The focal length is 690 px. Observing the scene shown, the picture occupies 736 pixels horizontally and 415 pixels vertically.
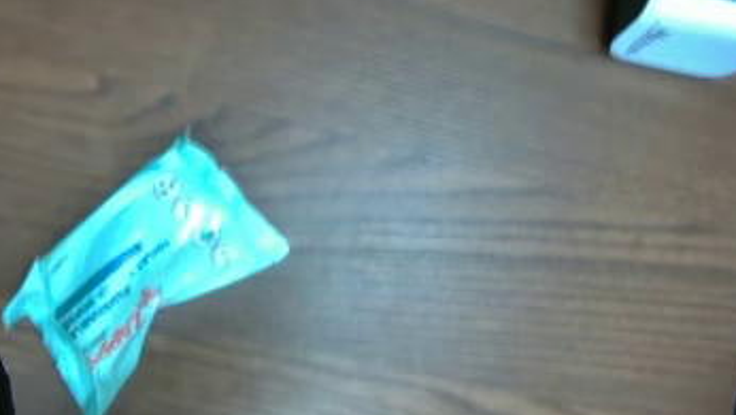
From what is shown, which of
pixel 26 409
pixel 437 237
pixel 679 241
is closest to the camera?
pixel 26 409

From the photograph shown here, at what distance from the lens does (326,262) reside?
0.380 m

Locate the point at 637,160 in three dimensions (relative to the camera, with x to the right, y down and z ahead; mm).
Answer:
(166, -29, 427)

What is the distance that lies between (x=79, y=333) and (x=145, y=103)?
123 millimetres

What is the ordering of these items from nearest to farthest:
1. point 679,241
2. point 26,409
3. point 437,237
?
1. point 26,409
2. point 437,237
3. point 679,241

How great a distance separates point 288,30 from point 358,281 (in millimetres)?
147

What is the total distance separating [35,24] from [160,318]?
171mm

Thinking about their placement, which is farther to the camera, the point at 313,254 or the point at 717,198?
the point at 717,198

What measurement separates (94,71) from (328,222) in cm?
15.1

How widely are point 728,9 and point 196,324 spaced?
334mm

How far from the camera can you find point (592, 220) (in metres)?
0.416

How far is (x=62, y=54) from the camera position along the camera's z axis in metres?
0.362

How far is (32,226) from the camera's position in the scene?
351 millimetres

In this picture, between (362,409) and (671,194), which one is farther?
(671,194)

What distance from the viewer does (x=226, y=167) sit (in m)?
0.374

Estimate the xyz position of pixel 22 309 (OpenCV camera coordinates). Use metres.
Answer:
(-0.170, 0.050, 0.342)

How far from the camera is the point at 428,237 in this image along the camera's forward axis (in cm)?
39.4

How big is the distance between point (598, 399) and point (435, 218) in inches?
5.51

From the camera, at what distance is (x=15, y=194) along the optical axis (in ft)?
1.151

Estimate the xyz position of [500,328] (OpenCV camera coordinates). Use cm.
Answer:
(7.5, 6.7, 39.8)

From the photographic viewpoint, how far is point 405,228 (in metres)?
0.391

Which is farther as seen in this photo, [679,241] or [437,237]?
[679,241]

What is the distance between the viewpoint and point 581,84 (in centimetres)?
42.4
